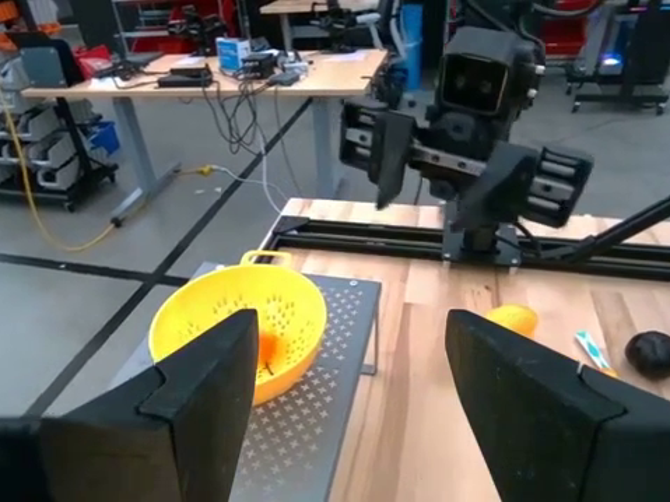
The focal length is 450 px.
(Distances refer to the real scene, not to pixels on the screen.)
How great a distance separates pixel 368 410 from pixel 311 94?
1.651 metres

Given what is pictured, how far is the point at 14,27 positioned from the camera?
7.688 feet

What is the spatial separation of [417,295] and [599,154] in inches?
112.68

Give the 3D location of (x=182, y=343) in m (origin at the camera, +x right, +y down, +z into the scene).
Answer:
(-0.140, 0.084, 0.407)

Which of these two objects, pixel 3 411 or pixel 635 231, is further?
pixel 3 411

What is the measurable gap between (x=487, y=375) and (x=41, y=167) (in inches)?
124.20

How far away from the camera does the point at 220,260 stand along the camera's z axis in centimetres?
228.0

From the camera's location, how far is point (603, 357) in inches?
23.85

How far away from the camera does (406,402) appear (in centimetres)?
56.6

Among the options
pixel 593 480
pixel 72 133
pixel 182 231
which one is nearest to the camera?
pixel 593 480

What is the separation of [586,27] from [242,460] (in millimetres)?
4524

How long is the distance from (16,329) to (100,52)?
1579 mm

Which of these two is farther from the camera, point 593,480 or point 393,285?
point 393,285

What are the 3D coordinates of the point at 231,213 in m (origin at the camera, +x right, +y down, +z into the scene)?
(-0.615, -0.223, 2.664)

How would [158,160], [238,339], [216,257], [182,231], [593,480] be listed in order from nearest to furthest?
[593,480] → [238,339] → [216,257] → [182,231] → [158,160]

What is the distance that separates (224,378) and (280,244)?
2.567 feet

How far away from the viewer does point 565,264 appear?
748 millimetres

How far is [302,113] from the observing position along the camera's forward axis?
3848 mm

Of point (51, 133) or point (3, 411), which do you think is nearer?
point (3, 411)

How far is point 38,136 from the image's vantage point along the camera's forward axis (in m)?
2.557

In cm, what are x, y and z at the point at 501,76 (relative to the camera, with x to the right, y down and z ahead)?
(11.2, -11.8, 30.9)

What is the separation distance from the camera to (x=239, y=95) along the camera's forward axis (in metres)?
2.014

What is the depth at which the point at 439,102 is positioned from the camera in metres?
0.341
